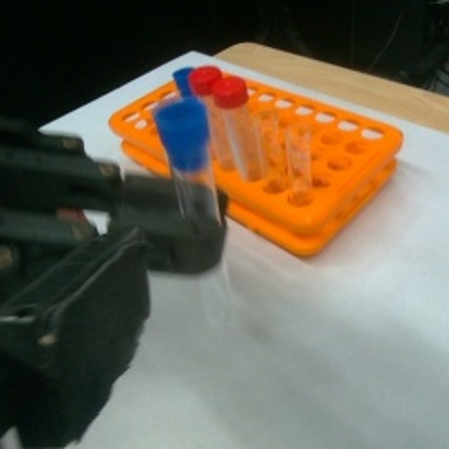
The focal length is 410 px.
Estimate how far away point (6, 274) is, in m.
0.113
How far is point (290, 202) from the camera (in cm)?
26.6
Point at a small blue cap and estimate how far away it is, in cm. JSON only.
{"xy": [182, 122], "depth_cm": 11.6}
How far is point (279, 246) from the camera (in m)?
0.306
